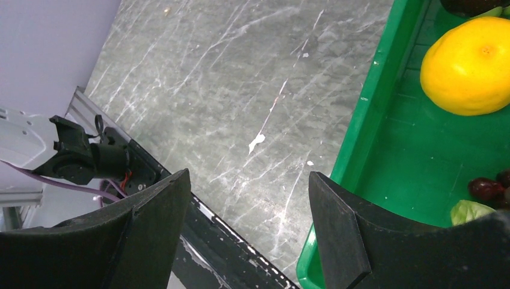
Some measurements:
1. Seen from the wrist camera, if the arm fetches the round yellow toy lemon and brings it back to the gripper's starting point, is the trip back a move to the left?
yes
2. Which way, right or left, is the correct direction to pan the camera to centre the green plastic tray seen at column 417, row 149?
right
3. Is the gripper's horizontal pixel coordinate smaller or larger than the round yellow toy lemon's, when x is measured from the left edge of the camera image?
smaller
